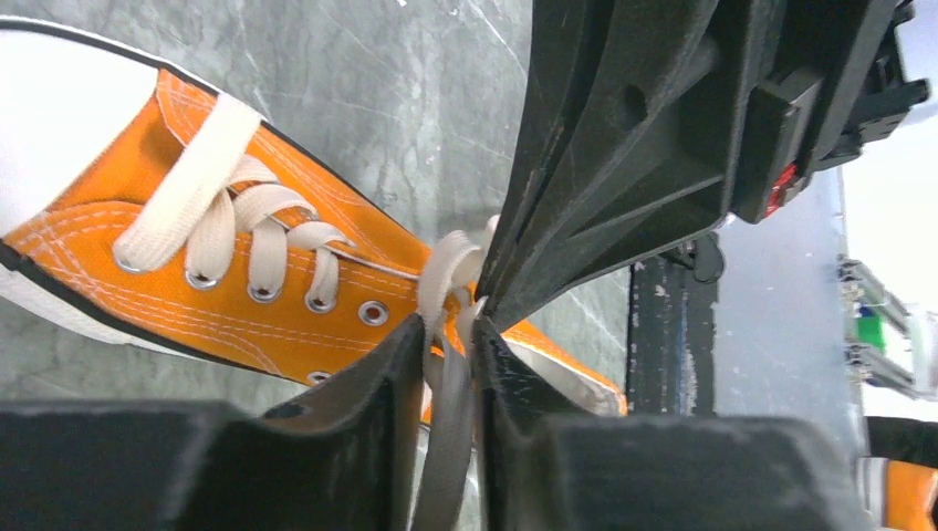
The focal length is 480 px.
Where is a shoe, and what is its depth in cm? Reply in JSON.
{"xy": [197, 248], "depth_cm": 13.1}
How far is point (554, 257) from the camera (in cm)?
13.9
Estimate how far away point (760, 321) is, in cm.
47.3
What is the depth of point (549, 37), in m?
0.115
